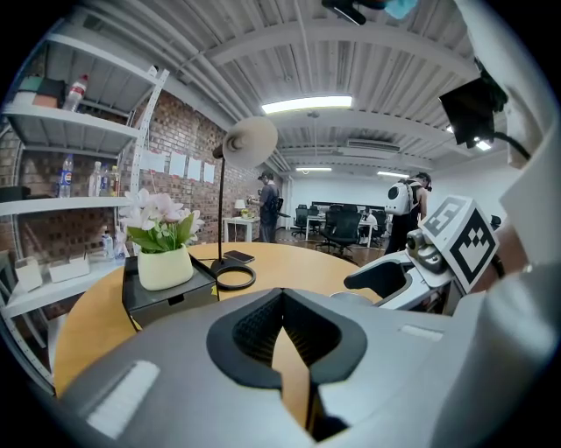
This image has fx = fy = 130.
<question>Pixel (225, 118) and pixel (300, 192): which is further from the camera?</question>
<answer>pixel (300, 192)</answer>
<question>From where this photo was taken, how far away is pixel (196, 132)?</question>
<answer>143 cm</answer>
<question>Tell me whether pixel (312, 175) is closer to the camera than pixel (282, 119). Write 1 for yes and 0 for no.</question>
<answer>0</answer>
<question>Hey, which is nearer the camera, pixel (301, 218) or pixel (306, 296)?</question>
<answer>pixel (306, 296)</answer>
